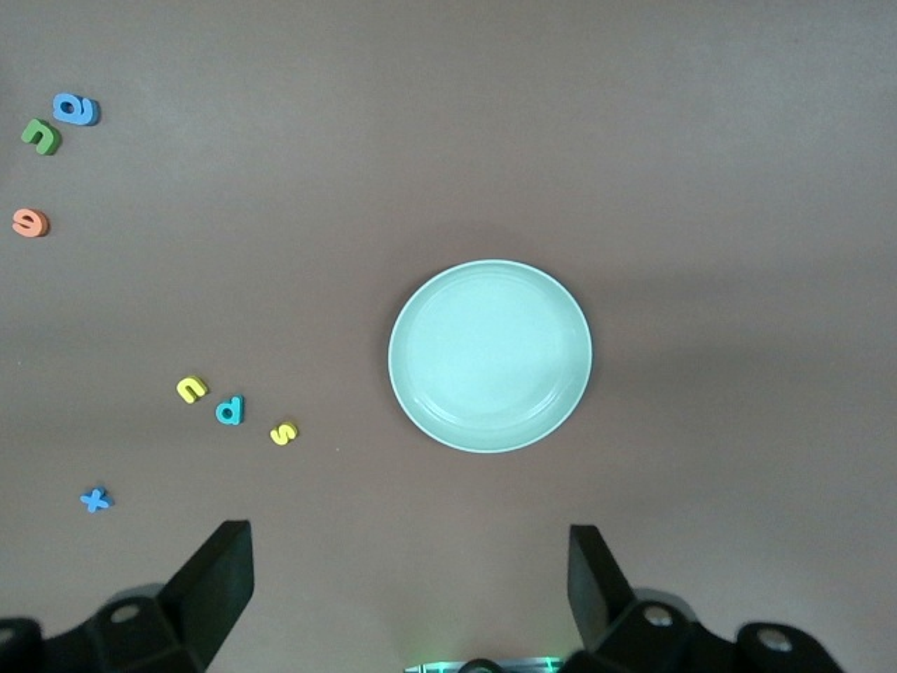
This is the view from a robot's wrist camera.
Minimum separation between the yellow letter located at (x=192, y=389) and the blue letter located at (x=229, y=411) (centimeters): 2
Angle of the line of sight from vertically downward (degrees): 16
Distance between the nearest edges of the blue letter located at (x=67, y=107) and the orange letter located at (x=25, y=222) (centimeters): 9
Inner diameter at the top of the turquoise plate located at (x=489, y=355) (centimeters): 19
